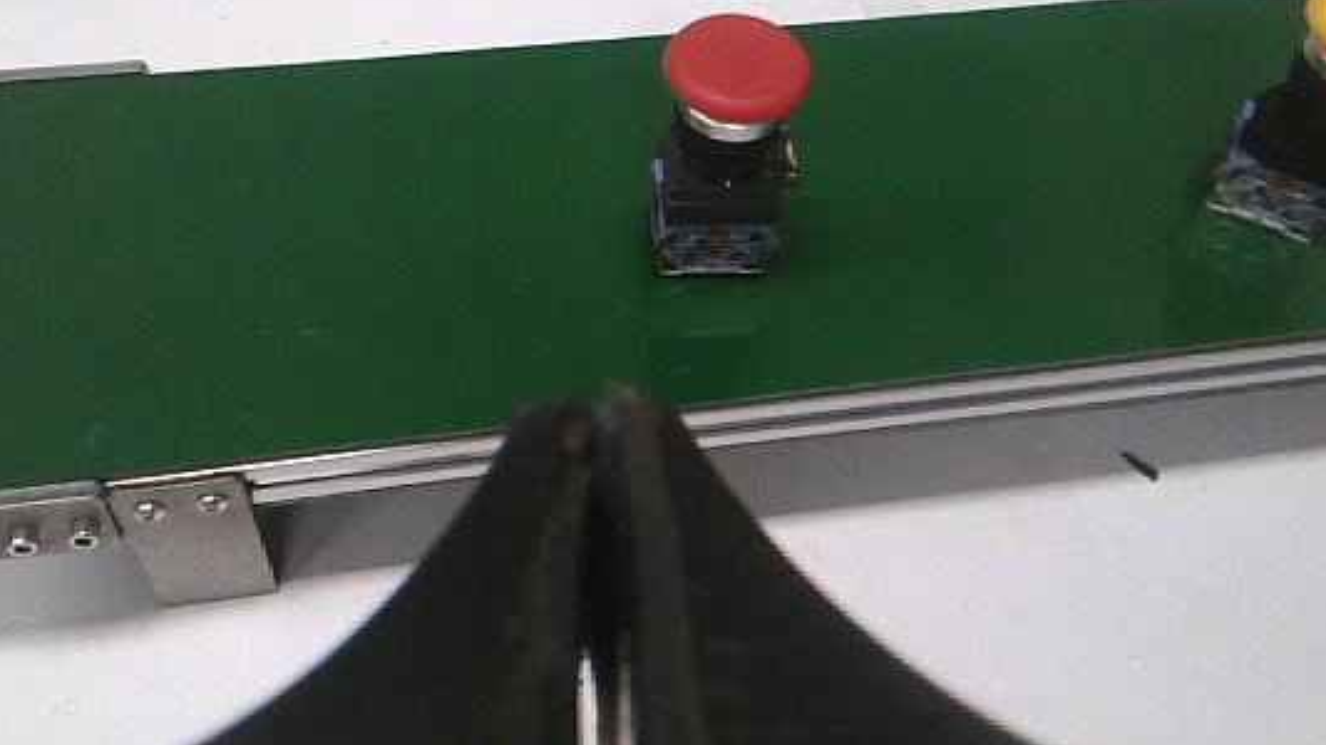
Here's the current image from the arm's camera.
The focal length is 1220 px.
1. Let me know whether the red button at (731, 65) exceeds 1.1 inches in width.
Yes
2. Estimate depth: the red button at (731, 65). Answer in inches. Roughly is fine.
13 inches
